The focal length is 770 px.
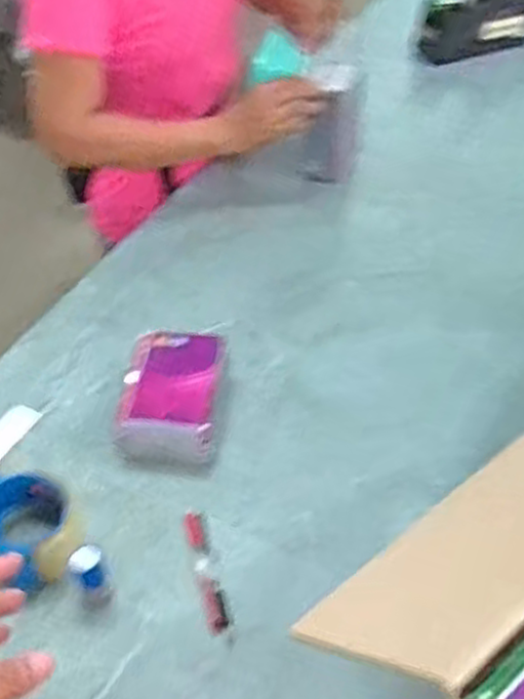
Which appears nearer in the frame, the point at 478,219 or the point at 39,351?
the point at 39,351

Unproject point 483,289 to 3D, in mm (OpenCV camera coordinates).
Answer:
(266, -70, 966)

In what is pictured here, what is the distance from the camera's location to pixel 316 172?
3.670 feet

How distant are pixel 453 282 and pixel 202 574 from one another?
0.505 metres

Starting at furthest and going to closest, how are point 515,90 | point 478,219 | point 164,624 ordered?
1. point 515,90
2. point 478,219
3. point 164,624

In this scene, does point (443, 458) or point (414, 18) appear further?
point (414, 18)

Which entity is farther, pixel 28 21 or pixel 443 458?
pixel 28 21

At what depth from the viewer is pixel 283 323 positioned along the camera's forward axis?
91.6cm

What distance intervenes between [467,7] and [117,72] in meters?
0.649

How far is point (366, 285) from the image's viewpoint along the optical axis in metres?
0.974

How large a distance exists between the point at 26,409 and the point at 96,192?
459 mm

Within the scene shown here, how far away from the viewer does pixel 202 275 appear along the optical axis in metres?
0.977

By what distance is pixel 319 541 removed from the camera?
70.0cm

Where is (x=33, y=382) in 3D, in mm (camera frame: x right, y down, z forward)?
(-259, 38, 861)

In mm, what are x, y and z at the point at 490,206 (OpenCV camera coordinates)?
(304, -188, 1080)

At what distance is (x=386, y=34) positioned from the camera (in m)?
1.387

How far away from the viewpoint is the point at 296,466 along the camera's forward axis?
76.3 cm

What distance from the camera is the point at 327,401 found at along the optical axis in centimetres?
81.9

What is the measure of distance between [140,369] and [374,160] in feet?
1.707

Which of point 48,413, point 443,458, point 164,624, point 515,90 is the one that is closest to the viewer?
point 164,624

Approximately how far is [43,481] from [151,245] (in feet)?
1.392

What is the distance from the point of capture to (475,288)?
3.171 feet

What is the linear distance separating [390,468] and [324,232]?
40.0 cm
